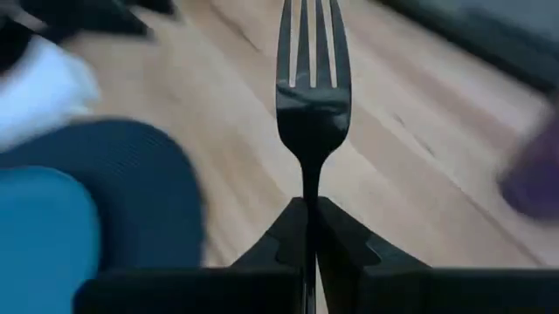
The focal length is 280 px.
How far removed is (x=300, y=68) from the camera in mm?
94

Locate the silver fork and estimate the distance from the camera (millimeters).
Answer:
(313,115), 90 millimeters

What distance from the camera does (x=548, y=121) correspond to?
19.9 centimetres

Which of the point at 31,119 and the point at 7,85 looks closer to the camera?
the point at 31,119

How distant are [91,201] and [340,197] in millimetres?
267

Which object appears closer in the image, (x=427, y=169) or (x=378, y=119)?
(x=427, y=169)

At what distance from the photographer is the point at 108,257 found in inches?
11.01

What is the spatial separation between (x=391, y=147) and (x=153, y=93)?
1.070ft

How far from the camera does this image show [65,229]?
0.30 metres

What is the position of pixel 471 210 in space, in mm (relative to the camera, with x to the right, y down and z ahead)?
(165, 45, 241)

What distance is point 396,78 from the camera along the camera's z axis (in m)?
0.33

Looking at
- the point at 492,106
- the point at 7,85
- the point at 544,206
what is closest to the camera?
the point at 544,206

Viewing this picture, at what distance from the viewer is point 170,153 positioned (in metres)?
0.33

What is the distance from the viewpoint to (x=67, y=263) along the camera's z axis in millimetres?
283

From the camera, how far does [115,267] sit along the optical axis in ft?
0.90

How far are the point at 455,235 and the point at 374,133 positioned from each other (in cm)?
12.2

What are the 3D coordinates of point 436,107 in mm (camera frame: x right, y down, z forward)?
(167, -54, 301)

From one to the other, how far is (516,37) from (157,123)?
44.0cm
